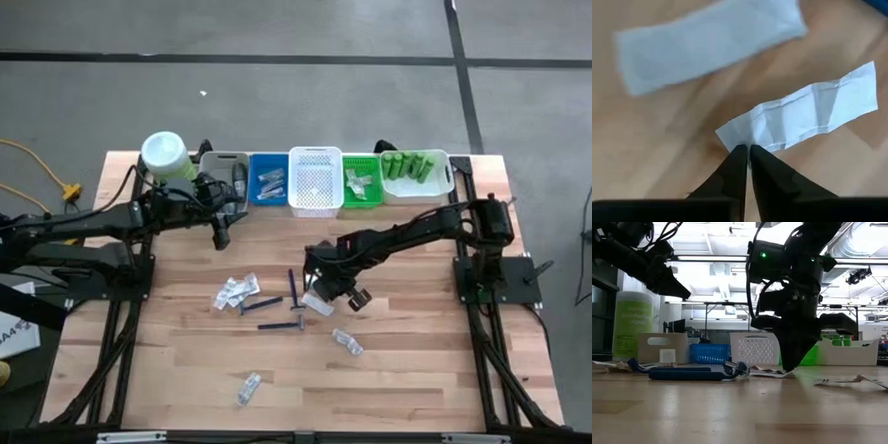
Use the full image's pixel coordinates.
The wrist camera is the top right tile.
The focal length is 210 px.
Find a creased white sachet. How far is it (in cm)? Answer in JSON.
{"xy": [811, 111], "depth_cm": 9.9}
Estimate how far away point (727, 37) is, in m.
0.08
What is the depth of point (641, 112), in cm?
8.9
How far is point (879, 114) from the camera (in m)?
0.10
